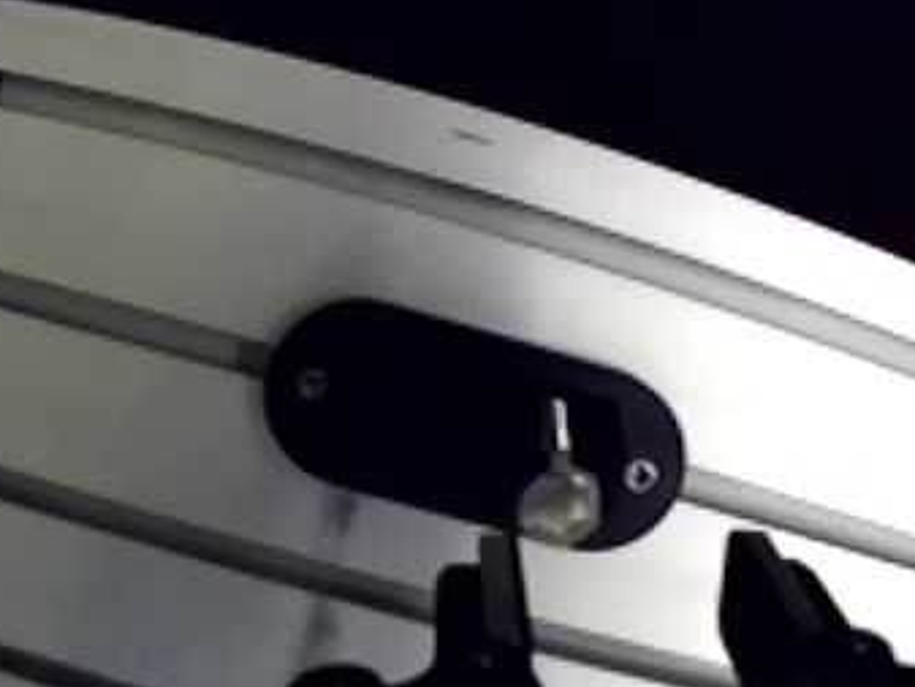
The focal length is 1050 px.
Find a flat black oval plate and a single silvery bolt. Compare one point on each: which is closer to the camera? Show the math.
Flat black oval plate: at (408, 414), depth ≈ 24.7 cm
Single silvery bolt: at (555, 481), depth ≈ 20.9 cm
Compare the depths: 20.9 < 24.7
Answer: single silvery bolt
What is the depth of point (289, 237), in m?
0.25
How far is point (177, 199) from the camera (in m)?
0.24
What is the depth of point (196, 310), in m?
0.25
